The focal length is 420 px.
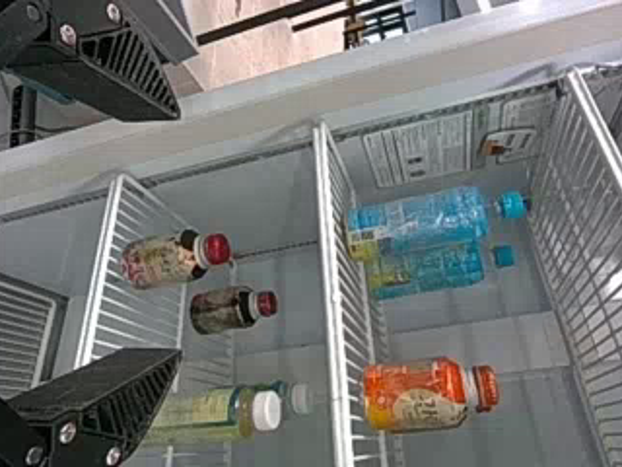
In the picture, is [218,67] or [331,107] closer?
[331,107]

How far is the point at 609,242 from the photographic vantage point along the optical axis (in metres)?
0.428

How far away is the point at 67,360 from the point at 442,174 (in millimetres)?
859

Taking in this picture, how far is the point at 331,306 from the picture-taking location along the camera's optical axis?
1.302 ft

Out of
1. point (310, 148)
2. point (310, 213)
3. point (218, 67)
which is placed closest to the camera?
point (310, 148)

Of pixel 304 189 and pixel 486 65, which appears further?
pixel 304 189

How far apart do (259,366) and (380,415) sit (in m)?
0.387

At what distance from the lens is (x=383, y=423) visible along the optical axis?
41.4 cm

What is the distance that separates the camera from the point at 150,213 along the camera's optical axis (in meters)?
0.634

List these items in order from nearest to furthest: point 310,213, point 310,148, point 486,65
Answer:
point 486,65, point 310,148, point 310,213

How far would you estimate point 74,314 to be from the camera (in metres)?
0.970

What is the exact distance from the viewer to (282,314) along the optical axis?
2.591ft

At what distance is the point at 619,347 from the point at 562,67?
313 millimetres

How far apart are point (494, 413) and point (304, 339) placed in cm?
33.1

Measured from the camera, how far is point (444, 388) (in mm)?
400

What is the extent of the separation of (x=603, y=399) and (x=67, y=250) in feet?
2.884

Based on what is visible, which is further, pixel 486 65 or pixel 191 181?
pixel 191 181

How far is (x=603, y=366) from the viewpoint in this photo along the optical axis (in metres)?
0.507

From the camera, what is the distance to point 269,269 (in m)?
0.835

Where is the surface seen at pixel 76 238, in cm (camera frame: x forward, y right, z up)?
(74.5, -40.3, -0.8)

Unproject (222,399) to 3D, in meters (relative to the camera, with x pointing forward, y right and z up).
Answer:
(0.475, -0.098, -0.185)

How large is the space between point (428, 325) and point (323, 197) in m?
0.373

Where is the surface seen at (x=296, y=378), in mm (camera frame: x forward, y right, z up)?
(730, -24, -250)
